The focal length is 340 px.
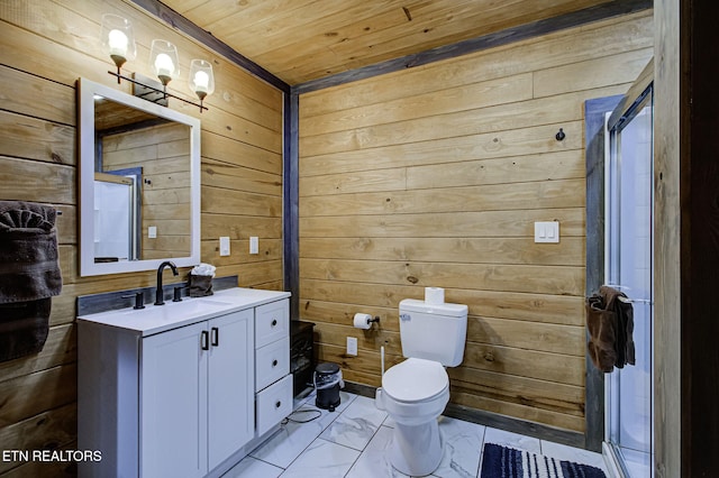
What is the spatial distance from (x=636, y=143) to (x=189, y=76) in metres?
2.37

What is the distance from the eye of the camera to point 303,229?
9.00ft

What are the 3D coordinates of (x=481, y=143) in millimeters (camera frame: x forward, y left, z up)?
(2129, -768, 606)

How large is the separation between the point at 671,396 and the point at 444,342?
1447 millimetres

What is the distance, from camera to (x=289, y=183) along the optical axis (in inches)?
110

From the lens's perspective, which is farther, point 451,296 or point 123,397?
point 451,296

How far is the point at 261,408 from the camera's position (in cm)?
189

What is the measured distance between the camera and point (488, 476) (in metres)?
1.68

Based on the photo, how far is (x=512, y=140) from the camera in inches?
80.6

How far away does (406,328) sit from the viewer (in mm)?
2139

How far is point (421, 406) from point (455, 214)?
1170mm

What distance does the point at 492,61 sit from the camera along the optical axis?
2104 millimetres

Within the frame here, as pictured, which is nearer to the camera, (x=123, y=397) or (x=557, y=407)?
(x=123, y=397)

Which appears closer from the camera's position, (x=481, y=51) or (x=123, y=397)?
(x=123, y=397)

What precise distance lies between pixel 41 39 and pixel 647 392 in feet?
9.47

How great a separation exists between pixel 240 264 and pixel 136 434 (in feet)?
3.97

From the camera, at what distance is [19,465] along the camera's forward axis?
1.33m

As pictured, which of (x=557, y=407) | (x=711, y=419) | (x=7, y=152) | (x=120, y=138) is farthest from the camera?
(x=557, y=407)

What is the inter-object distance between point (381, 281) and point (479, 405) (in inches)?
40.0

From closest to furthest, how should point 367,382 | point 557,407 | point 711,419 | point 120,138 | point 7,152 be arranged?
point 711,419 < point 7,152 < point 120,138 < point 557,407 < point 367,382

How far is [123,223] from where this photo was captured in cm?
169

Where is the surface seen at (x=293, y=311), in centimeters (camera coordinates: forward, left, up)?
(278, 54, -60)

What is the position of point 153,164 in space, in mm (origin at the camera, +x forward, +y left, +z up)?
(1847, 1127, 409)
